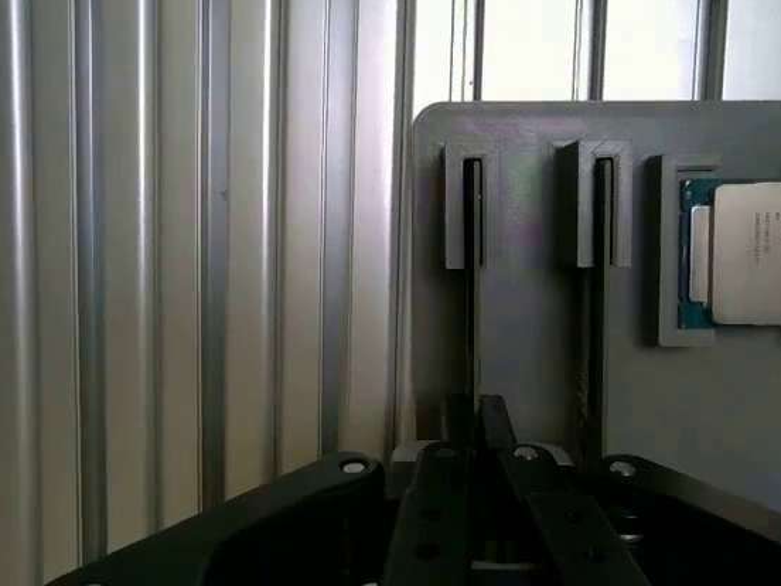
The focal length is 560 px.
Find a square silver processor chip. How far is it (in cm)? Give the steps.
Position in the image: (773, 228)
Opposite edges: (773, 325), (775, 183)
Apparent size = sqrt((775 - 773)**2 + (325 - 183)**2) = 142 px
Real size ~ 4.1 cm
Depth = focal length * real size / apparent size = 560 * 4.1 / 142 = 16.2 cm
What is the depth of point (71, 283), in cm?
17.9
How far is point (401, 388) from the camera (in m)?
0.182
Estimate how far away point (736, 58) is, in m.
0.179
